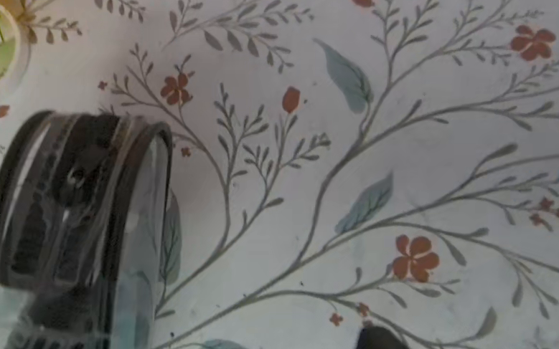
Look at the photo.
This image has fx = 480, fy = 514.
What is the depth value of the black-rimmed case at (x=69, y=304)?
[A] 1066 mm
[B] 113 mm
[C] 504 mm
[D] 238 mm
Answer:
[B]
Report the depth value at the surface at (x=259, y=230).
[A] 89 mm
[B] 133 mm
[C] 298 mm
[D] 199 mm
Answer:
[D]
Any idea how far the surface at (x=344, y=39) is from the surface at (x=259, y=230)?
[A] 82 mm
[B] 54 mm
Answer:
[A]
Where along the depth axis is the surface at (x=344, y=39), counting from the camera?
[A] 210 mm
[B] 409 mm
Answer:
[A]
Based on this photo, what's the distance between the black-rimmed case at (x=69, y=304) and the surface at (x=126, y=237)?
[A] 115 mm
[B] 36 mm
[C] 20 mm
[D] 64 mm
Answer:
[C]
Let me know the depth of the surface at (x=32, y=32).
[A] 97 mm
[B] 200 mm
Answer:
[B]
Pick the farther one: the surface at (x=106, y=95) or the surface at (x=130, y=140).
[A] the surface at (x=130, y=140)
[B] the surface at (x=106, y=95)
Answer:
[B]
Taking the surface at (x=126, y=237) as the closer one, how much farther is the surface at (x=215, y=283)?
[A] 133 mm
[B] 74 mm
Answer:
[B]
